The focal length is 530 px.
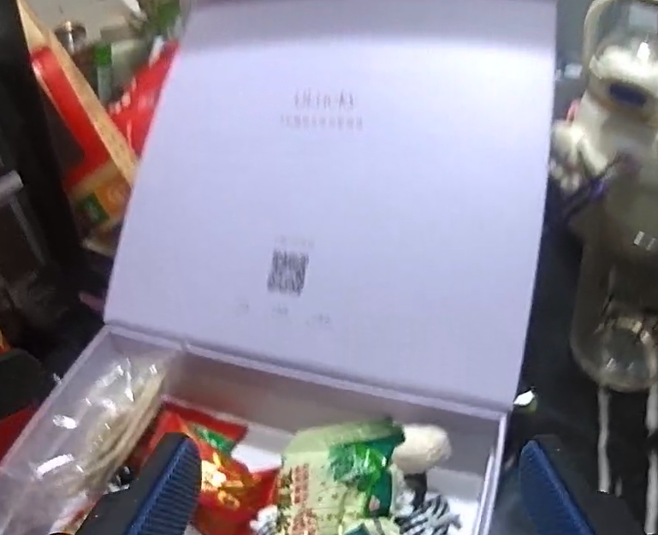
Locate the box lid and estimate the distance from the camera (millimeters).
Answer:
(346, 142), 253 millimeters

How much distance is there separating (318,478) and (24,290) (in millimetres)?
254

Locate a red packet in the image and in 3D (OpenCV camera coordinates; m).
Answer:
[222, 484], at (-0.050, 0.099, 0.225)

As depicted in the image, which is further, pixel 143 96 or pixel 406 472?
pixel 143 96

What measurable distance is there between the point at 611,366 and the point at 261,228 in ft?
0.702

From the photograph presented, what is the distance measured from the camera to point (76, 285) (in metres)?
0.345

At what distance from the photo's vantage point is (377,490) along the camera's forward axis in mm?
169

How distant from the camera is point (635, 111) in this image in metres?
0.281

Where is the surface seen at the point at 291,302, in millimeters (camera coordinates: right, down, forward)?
(-18, 16, 247)

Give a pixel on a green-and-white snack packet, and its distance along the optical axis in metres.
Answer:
(342,502), 0.169 metres

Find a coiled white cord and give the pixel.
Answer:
[115,425]

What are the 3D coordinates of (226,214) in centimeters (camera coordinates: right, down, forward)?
(-5.3, -2.8, 26.8)

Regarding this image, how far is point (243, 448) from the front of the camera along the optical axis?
0.894 ft

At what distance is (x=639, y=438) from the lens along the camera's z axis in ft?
0.803

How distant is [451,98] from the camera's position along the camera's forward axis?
0.240m

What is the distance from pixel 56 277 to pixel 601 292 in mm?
341

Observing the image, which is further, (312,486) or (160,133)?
(160,133)

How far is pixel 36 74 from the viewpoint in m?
0.267

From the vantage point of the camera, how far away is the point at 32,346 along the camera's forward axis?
0.341m

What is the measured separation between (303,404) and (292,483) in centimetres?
6.6

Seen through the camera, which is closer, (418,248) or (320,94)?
(418,248)
